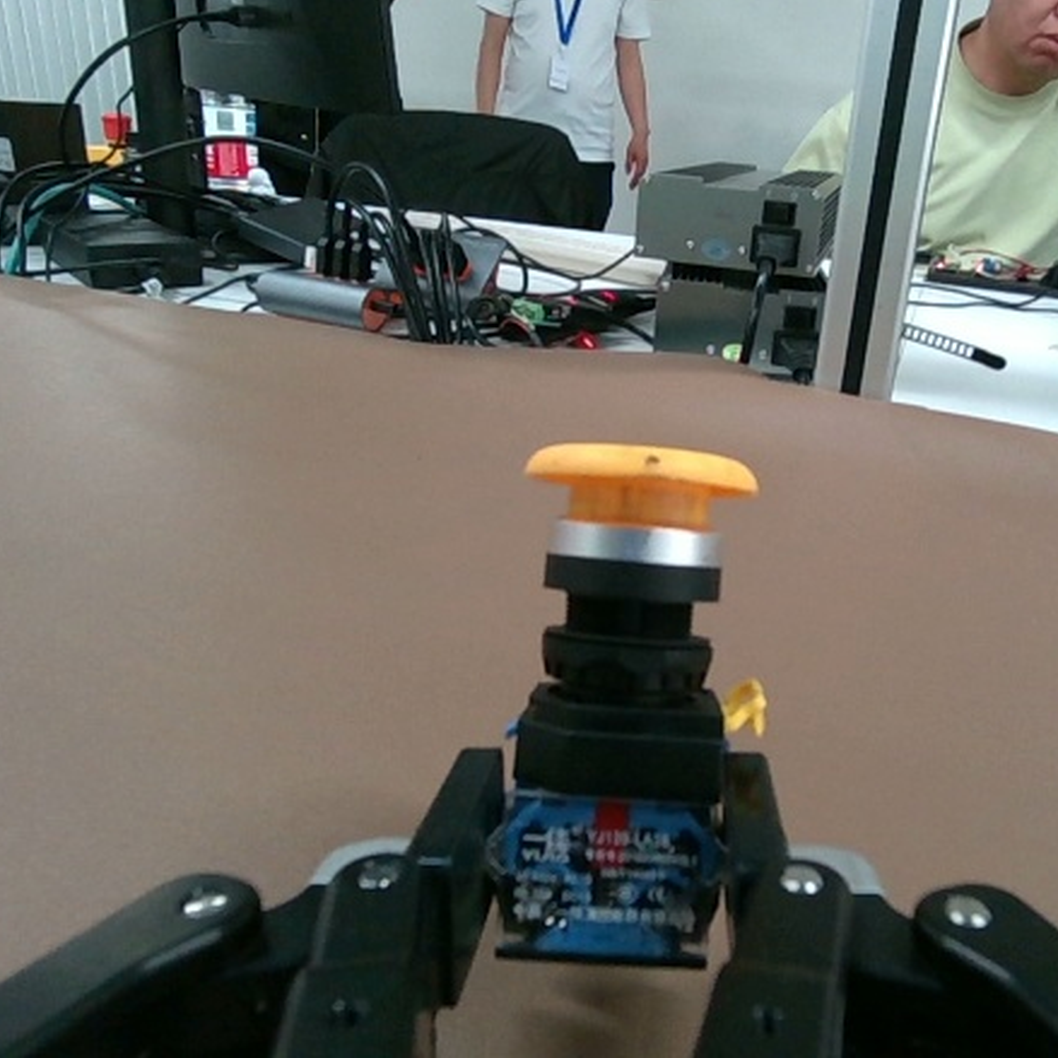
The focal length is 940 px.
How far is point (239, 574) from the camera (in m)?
0.297
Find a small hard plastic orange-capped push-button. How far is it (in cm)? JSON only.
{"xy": [627, 485], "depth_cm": 13.7}
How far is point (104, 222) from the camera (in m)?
0.817
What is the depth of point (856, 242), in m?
0.457
